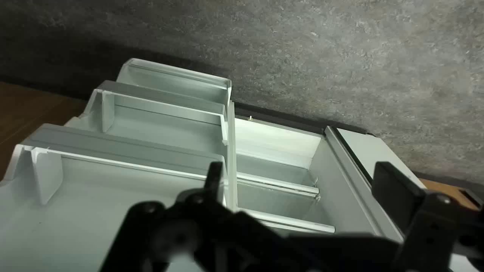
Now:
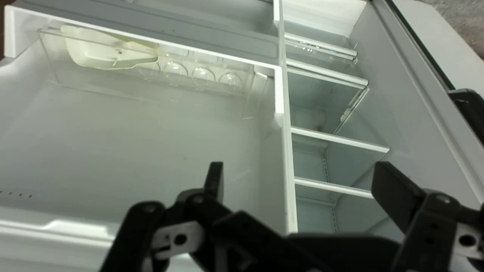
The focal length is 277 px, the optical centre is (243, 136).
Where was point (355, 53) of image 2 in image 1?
[317, 190]
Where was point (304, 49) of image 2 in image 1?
[265, 188]
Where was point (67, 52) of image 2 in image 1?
out of view
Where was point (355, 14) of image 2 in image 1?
[312, 148]
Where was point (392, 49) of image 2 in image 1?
[353, 195]
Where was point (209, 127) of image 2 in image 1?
out of view
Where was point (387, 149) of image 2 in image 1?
out of view
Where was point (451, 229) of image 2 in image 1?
on the gripper
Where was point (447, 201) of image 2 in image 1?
on the gripper
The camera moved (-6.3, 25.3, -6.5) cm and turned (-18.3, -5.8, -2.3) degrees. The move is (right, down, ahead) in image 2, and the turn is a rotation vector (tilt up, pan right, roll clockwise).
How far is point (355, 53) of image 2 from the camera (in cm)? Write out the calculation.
Match in image 1: (317, 190)
Lens distortion: small
Without the rotation = (317, 190) rotated by (18.3, 5.8, 2.3) degrees = (347, 104)
Disparity in y = 104 - 53 = 51 px
Pixels from centre = 104 - 136 = -32 px
Depth = (focal length · move down - pixels from centre · move ahead) / disparity = (277 · 25.3 - (-32) · (-6.5)) / 51 = (7008.1 - 208) / 51 = 6800.1 / 51 = 133.3 cm
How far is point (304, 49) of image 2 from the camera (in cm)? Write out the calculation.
Match in image 1: (265, 188)
Lens distortion: small
Without the rotation = (265, 188) rotated by (18.3, 5.8, 2.3) degrees = (293, 100)
Disparity in y = 100 - 49 = 51 px
Pixels from centre = 100 - 136 = -36 px
Depth = (focal length · move down - pixels from centre · move ahead) / disparity = (277 · 25.3 - (-36) · (-6.5)) / 51 = (7008.1 - 234) / 51 = 6774.1 / 51 = 132.8 cm
